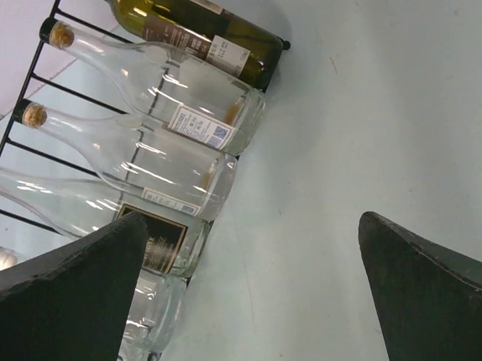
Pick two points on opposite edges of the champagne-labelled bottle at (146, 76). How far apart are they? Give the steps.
Real span ≈ 25.4 cm
Opposite edges: (41, 29), (256, 126)
Span in pixels = √((256 − 41)² + (126 − 29)²) = 236 px
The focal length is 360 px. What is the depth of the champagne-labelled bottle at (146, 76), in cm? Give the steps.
Depth = focal length × real span ÷ span in pixels = 360 × 25.4 ÷ 236 = 38.7 cm
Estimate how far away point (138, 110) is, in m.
0.439
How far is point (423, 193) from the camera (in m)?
0.365
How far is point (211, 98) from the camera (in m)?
0.423
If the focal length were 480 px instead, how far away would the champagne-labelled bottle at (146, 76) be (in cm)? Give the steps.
Depth = focal length × real span ÷ span in pixels = 480 × 25.4 ÷ 236 = 51.7 cm
